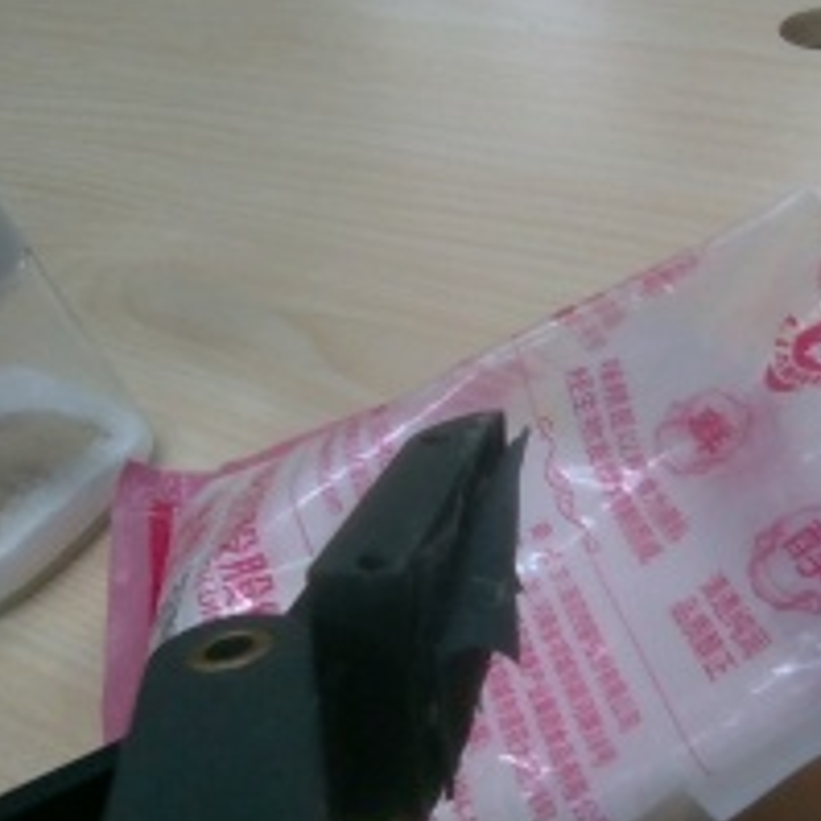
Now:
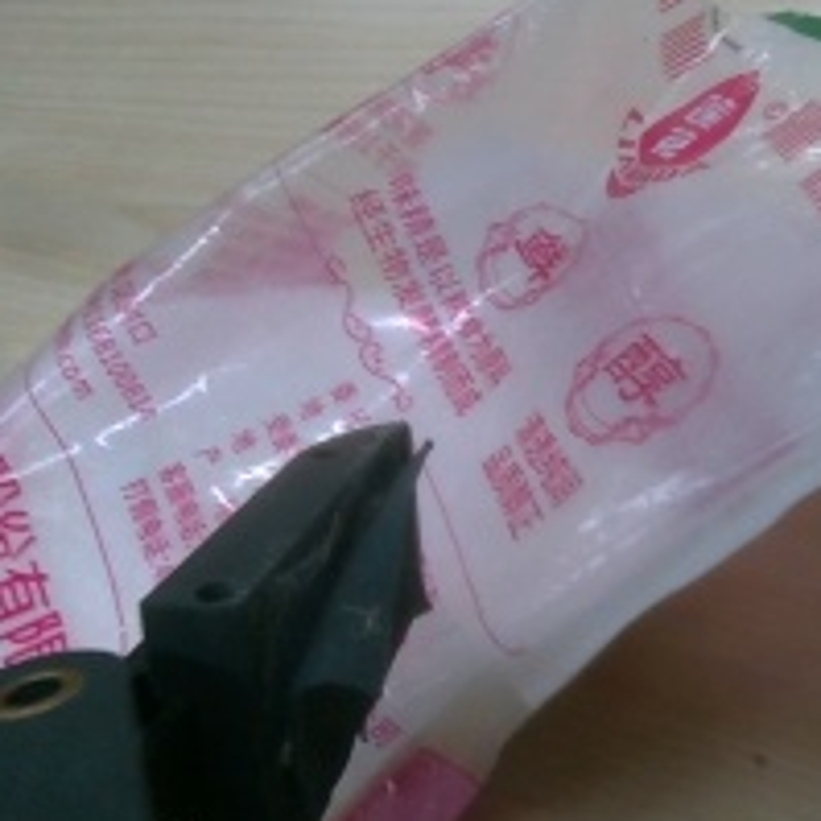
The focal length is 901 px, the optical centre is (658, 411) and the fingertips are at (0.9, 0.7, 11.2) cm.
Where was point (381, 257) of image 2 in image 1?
[582, 421]
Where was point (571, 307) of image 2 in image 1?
[742, 484]
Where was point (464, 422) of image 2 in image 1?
[648, 570]
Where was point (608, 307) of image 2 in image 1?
[778, 490]
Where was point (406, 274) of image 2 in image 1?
[599, 436]
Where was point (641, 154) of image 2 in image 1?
[796, 355]
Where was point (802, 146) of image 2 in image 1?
out of view
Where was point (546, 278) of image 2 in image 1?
[713, 451]
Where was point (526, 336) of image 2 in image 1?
[699, 501]
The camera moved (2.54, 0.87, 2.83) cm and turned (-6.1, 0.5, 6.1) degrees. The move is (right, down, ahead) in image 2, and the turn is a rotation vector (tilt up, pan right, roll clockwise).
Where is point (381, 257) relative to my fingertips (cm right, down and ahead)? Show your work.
Match in image 1: (582, 421)
Lens distortion: small
Without the rotation = (582, 421) rotated by (6.1, -0.5, -6.1) degrees = (570, 333)
Disparity in x = 570 - 381 = 189 px
Pixels from centre = 570 - 658 = -88 px
Depth = (focal length * move right - pixels from centre * move ahead) / disparity = (901 * 2.54 - (-88) * 2.83) / 189 = (2288.54 - (-249.04)) / 189 = 2537.58 / 189 = 13.4 cm
Right of the camera = (x - centre x) * depth / focal length = (381 - 658) * 13.4 / 901 = -4.1 cm
Down from the camera = (y - centre y) * depth / focal length = (257 - 411) * 13.4 / 901 = -2.3 cm
Offset = (right, down, depth) - fingertips = (-4.1, -2.3, 13.4) - (0.9, 0.7, 11.2) = (-5.0, -3.0, 2.2) cm
Between the fingers? no
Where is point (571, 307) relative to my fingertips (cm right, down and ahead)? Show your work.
Match in image 1: (742, 484)
Lens distortion: small
Without the rotation = (742, 484) rotated by (6.1, -0.5, -6.1) degrees = (736, 379)
Disparity in x = 736 - 571 = 165 px
Pixels from centre = 736 - 658 = 78 px
Depth = (focal length * move right - pixels from centre * move ahead) / disparity = (901 * 2.54 - 78 * 2.83) / 165 = (2288.54 - 220.74) / 165 = 2067.8 / 165 = 12.5 cm
Right of the camera = (x - centre x) * depth / focal length = (571 - 658) * 12.5 / 901 = -1.2 cm
Down from the camera = (y - centre y) * depth / focal length = (307 - 411) * 12.5 / 901 = -1.4 cm
Offset = (right, down, depth) - fingertips = (-1.2, -1.4, 12.5) - (0.9, 0.7, 11.2) = (-2.1, -2.1, 1.3) cm
Between the fingers? no
